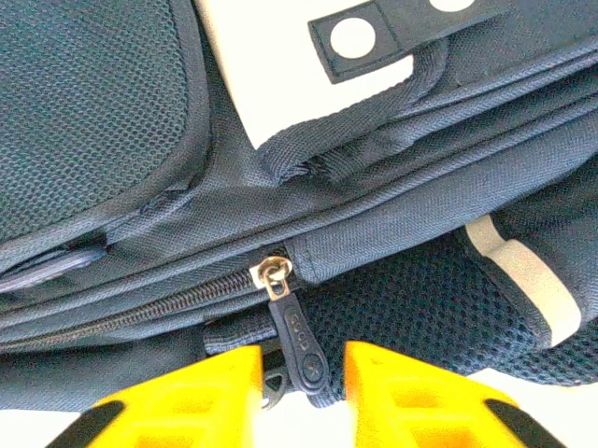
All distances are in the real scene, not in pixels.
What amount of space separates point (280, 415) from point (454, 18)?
0.609 ft

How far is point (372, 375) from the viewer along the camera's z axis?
0.073 metres

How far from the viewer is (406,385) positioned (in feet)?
0.236

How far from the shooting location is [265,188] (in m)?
0.119

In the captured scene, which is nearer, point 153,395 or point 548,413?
point 153,395

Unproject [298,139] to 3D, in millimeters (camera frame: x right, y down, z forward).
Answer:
(-1, -26, 111)

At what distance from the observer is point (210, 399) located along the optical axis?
0.237 ft

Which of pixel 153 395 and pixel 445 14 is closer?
pixel 153 395

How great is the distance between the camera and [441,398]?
0.228 feet

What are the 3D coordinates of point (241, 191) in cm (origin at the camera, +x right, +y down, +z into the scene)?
(-1.9, -1.1, 12.0)

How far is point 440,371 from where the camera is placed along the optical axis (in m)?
0.074

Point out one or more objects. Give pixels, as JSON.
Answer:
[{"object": "bag", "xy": [112, 93]}]

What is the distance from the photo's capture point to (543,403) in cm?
16.7

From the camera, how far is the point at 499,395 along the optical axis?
0.065 metres

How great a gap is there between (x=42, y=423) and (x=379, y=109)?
0.245m

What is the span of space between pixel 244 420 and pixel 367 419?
0.91 inches

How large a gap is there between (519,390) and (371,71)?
0.160 meters

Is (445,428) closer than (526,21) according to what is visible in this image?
Yes
